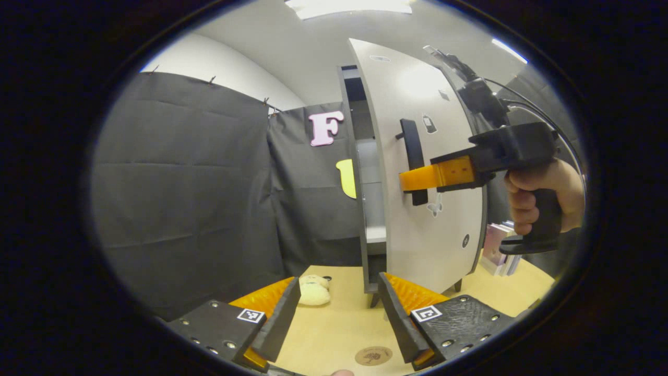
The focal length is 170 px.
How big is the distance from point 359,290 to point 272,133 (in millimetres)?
1312

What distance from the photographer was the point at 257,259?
889 millimetres

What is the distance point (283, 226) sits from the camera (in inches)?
43.23

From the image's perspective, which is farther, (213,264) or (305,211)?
(305,211)

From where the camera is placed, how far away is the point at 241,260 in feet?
2.571

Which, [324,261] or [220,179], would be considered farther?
[324,261]

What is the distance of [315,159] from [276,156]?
11.69 inches

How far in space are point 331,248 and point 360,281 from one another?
42.8 centimetres

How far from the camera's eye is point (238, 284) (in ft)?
2.295

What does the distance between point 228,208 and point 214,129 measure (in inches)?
20.78

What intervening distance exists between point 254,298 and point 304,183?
42.32 inches

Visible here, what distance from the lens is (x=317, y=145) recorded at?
1195 mm

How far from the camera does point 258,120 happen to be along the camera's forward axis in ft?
3.578

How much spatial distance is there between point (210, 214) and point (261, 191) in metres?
0.418

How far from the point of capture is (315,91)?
2580 millimetres

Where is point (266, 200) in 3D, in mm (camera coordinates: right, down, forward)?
(-455, 73, 1067)

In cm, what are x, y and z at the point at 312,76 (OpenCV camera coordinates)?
(-34.8, -214.2, 213.1)

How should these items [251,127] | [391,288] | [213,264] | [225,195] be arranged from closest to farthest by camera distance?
1. [391,288]
2. [213,264]
3. [225,195]
4. [251,127]

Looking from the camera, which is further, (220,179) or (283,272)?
(283,272)

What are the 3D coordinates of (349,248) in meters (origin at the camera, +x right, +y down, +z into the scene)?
(0.105, 0.434, 1.038)

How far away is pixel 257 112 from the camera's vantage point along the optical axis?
3.555 feet

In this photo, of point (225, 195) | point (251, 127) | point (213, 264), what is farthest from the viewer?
point (251, 127)

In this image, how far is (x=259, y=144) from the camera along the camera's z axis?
109.3 cm
